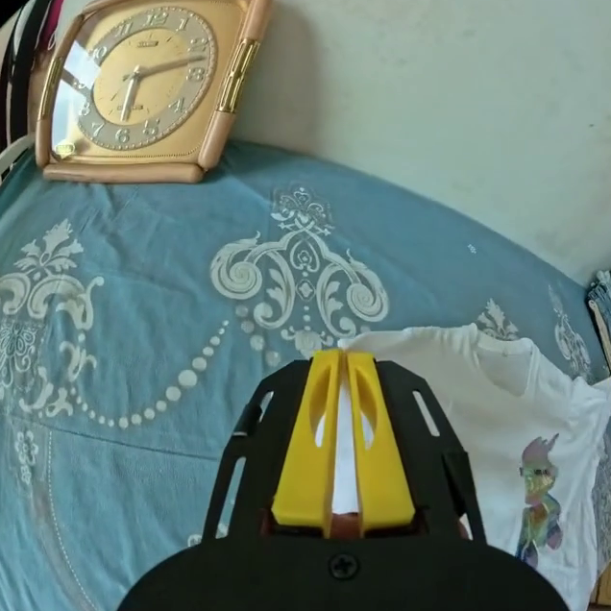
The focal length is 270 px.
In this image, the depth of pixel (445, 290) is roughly 414 millimeters.
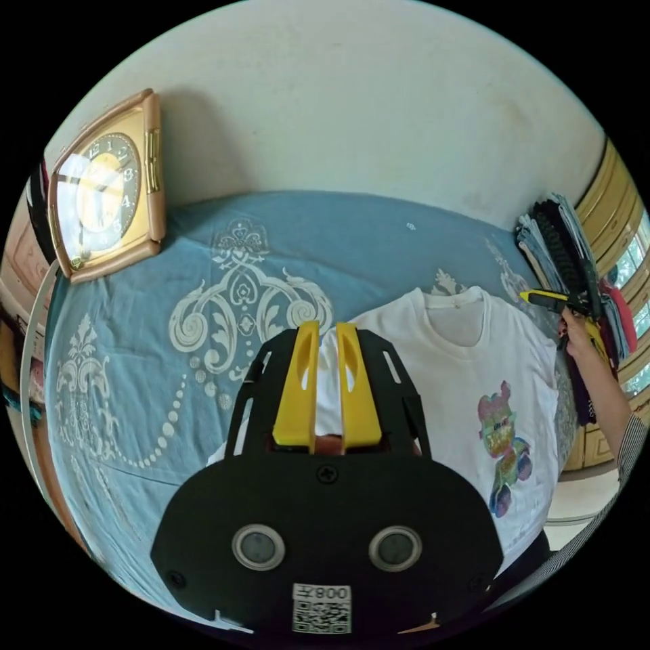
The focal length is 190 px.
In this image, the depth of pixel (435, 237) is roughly 387 millimeters.
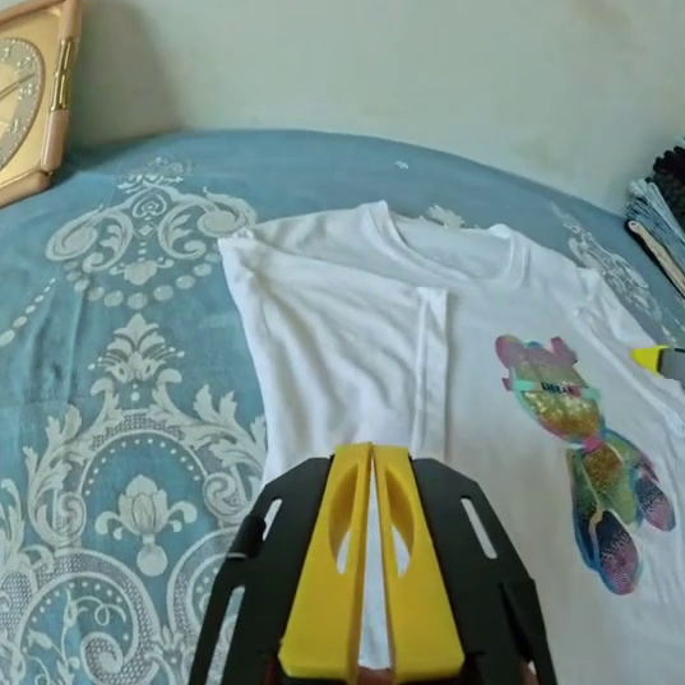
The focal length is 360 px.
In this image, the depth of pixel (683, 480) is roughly 257 millimeters.
